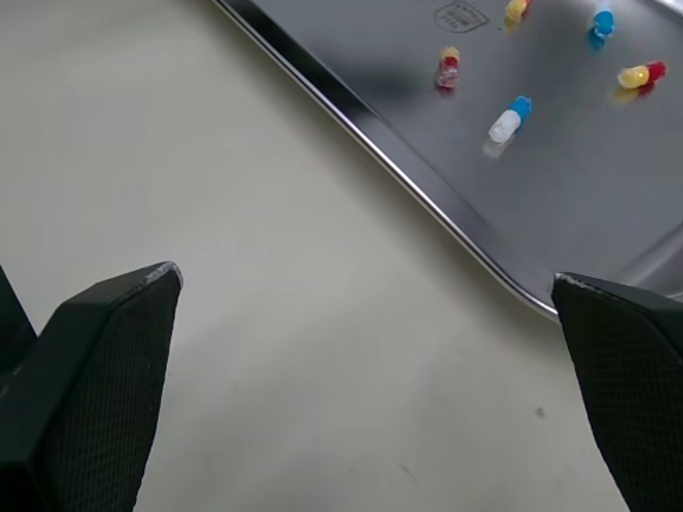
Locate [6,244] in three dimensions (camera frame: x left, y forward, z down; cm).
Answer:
(11.6, 18.2, -0.4)

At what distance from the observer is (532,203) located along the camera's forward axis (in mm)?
199

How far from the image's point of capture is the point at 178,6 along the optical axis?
0.250m

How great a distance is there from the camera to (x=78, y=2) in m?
0.248

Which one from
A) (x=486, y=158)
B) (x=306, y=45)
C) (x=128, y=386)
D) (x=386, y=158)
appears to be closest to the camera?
(x=128, y=386)

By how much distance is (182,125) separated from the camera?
0.212m

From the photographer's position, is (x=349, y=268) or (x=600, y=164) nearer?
(x=349, y=268)

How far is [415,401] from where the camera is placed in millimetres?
160

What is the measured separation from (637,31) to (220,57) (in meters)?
0.197

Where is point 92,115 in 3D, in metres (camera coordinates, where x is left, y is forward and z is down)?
(0.101, 0.213, -0.056)

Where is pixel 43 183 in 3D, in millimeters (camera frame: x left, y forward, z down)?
(111, 195, -27)

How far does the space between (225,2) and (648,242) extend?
0.189 metres

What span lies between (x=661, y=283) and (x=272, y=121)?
150 mm

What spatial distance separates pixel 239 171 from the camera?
7.93 inches

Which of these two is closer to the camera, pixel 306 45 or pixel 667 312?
pixel 667 312

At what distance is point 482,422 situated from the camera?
157 millimetres

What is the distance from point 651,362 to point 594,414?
0.020 meters

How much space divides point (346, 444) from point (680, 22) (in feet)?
0.840

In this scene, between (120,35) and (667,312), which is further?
(120,35)

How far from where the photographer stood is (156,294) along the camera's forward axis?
8.8cm

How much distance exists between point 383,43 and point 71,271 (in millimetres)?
163

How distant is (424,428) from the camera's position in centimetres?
15.6

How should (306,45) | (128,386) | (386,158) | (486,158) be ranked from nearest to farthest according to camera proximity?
(128,386) < (386,158) < (486,158) < (306,45)
